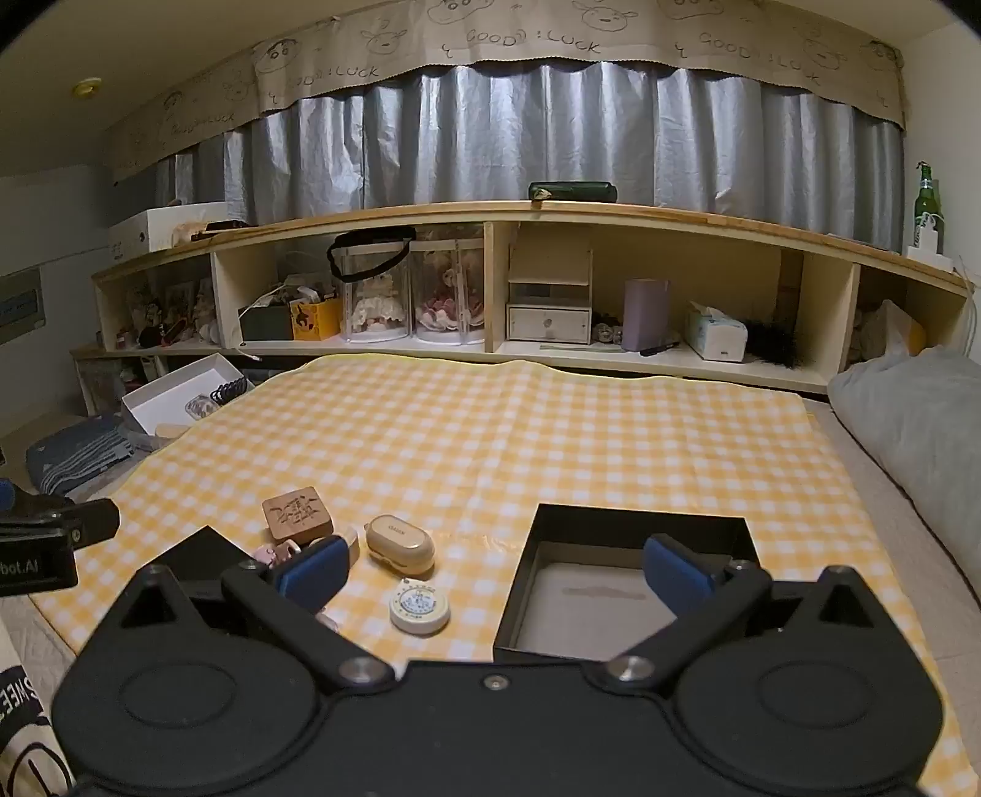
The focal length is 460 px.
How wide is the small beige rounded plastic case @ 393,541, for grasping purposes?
4.5 centimetres

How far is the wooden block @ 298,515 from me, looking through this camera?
42.7 centimetres

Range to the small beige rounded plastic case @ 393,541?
40.9 centimetres

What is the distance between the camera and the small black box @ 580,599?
38.0 centimetres

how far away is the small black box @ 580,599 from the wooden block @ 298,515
28.8 centimetres

